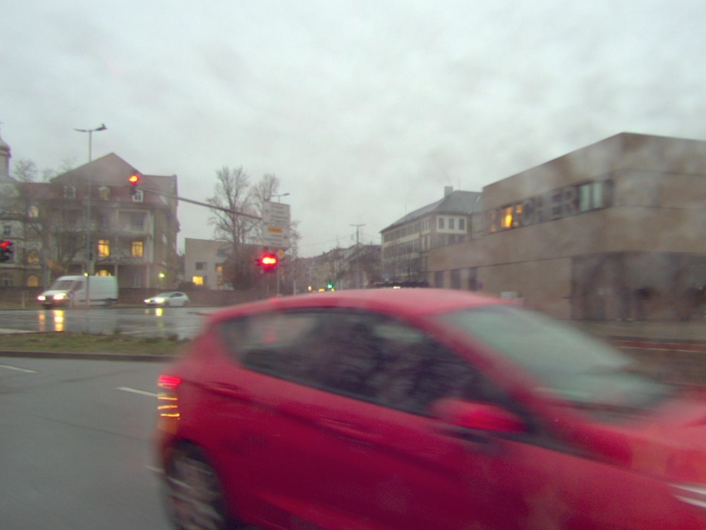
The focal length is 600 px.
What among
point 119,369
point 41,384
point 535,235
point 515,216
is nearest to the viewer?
point 41,384

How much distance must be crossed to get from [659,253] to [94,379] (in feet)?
70.1

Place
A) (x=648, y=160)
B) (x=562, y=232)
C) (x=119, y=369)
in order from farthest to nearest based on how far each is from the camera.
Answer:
(x=562, y=232) → (x=648, y=160) → (x=119, y=369)

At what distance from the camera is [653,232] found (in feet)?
76.1

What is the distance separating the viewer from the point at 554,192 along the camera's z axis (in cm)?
2780

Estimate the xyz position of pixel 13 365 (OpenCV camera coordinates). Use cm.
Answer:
(-655, 190, 1210)

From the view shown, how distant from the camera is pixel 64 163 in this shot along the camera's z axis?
81.4 m

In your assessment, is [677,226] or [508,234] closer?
[677,226]

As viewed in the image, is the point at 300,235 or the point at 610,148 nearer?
the point at 610,148

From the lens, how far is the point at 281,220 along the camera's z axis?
3278cm

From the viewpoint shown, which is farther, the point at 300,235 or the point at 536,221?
the point at 300,235

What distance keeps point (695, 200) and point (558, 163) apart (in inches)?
245

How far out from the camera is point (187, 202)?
93.3 feet

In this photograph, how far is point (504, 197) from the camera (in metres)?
32.8

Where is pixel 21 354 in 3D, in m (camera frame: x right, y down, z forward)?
(-7.08, 1.87, 13.37)

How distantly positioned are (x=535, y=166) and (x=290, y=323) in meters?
28.1

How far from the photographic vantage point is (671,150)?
23579 mm

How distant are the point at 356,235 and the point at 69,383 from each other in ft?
87.6

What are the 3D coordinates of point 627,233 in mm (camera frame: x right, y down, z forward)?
(10882, -1211, 22889)

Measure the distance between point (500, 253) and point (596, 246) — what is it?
8696mm

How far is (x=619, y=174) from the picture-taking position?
23237 mm

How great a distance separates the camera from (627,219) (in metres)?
23.0

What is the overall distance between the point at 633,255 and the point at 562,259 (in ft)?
11.3
